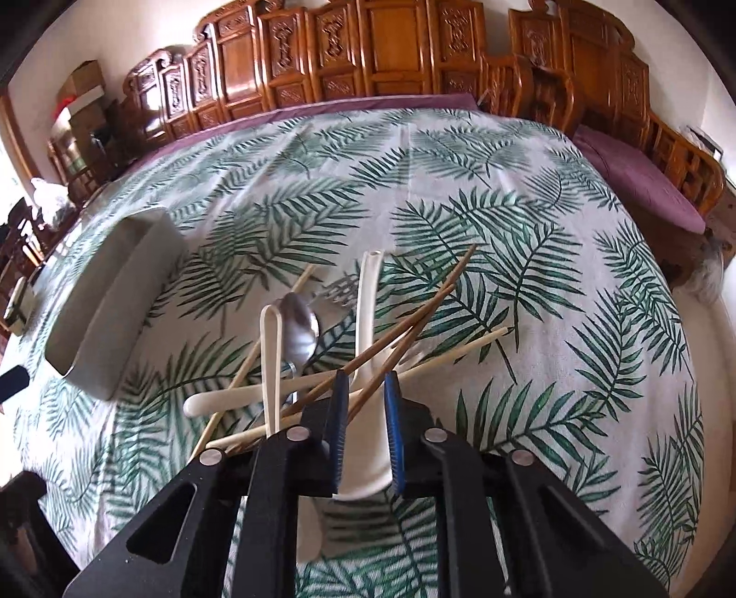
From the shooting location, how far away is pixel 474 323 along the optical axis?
6.94 inches

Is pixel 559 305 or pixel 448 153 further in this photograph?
pixel 448 153

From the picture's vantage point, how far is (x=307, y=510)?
0.397ft

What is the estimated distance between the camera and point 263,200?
0.959ft

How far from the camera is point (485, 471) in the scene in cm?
6.5

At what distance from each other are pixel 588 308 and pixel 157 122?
1.962 m

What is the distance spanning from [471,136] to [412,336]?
353 mm

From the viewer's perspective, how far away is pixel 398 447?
0.249ft

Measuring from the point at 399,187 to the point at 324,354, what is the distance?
0.191 m

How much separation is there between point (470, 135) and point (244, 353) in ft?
1.347

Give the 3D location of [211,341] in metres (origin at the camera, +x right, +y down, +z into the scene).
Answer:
(-0.118, 0.023, 0.192)

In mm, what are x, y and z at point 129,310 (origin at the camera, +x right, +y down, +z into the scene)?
(-217, 0, 192)

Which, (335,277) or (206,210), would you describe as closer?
(335,277)

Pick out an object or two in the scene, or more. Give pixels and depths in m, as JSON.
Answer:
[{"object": "metal spoon", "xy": [301, 331], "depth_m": 0.167}, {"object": "white spoon", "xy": [365, 331], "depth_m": 0.164}]

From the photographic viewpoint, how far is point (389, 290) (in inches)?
7.81

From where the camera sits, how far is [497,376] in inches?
6.09

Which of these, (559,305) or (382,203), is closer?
(559,305)

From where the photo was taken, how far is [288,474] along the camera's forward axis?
62mm
